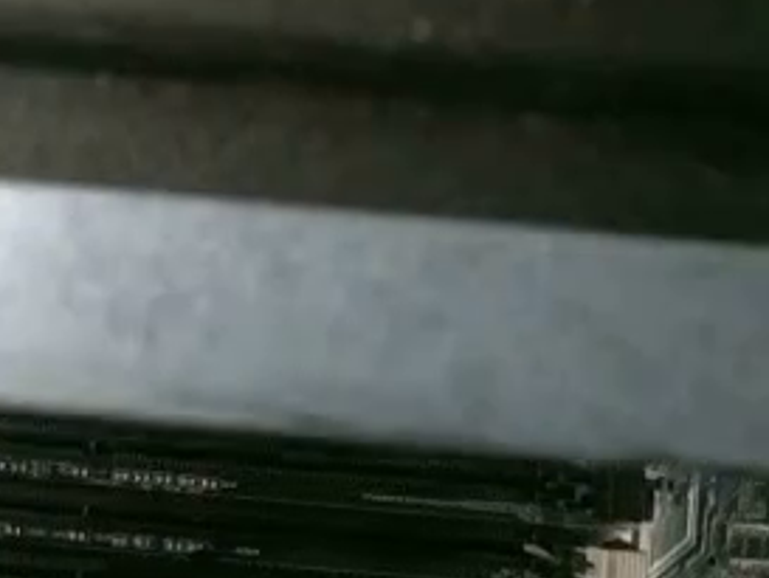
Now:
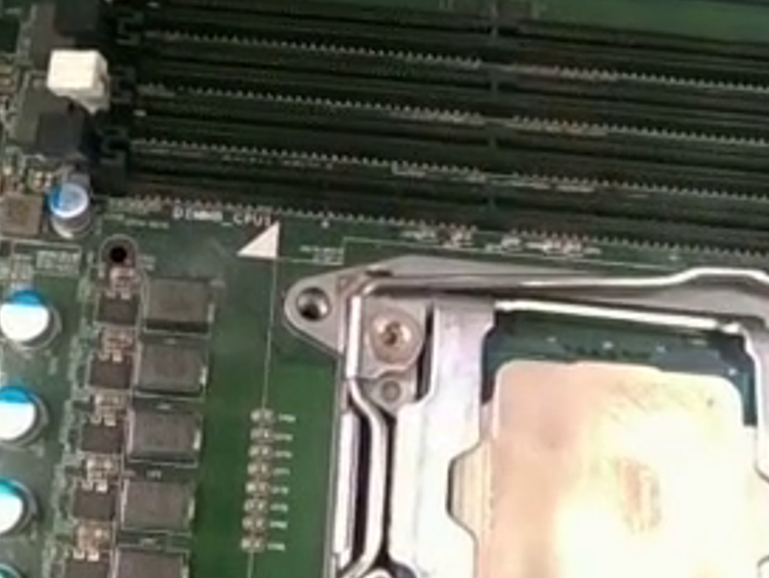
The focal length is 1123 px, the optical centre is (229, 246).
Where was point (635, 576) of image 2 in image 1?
out of view
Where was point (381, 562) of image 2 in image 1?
out of view
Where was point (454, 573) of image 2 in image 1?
out of view
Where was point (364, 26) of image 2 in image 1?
out of view
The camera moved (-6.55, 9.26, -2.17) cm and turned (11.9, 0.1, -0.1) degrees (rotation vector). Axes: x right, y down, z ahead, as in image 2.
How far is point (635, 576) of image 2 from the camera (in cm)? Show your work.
Same point in image 1: out of view, so can't triangulate
Depth by eye ≈ 16.2 cm
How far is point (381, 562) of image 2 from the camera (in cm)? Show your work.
Same point in image 1: out of view, so can't triangulate
Depth by eye ≈ 16.6 cm
